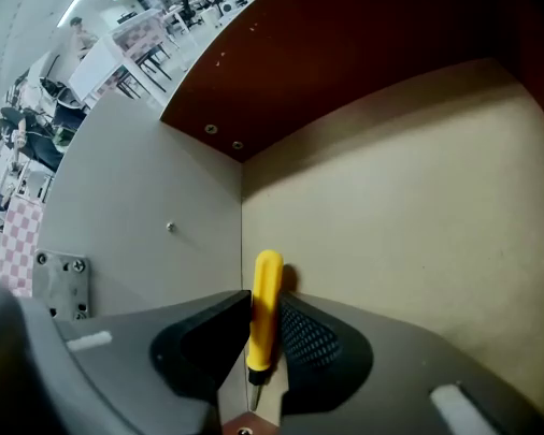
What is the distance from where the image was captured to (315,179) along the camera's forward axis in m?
0.11

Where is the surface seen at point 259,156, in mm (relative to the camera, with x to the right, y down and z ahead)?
(-13, -63, 159)

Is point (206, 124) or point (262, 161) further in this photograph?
point (262, 161)

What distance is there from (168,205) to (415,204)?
0.513 ft

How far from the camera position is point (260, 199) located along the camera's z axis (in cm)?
14.7

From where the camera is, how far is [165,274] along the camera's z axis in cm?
9.4

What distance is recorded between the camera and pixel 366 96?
94mm

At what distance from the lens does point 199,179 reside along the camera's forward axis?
0.13m

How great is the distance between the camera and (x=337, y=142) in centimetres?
10.6

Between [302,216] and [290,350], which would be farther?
[302,216]

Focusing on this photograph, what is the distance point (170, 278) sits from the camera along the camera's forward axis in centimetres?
9.6

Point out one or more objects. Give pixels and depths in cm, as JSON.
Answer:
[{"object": "pinched yellow-handled screwdriver", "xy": [267, 275], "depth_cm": 10.2}]

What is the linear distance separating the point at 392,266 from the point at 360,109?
0.11 metres

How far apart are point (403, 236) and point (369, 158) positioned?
0.05 meters

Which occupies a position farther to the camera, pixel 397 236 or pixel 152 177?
pixel 152 177

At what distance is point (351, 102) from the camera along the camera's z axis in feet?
0.33

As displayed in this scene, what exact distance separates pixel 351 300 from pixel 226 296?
7.3 cm

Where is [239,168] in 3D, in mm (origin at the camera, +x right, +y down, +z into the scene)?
(-37, -55, 174)
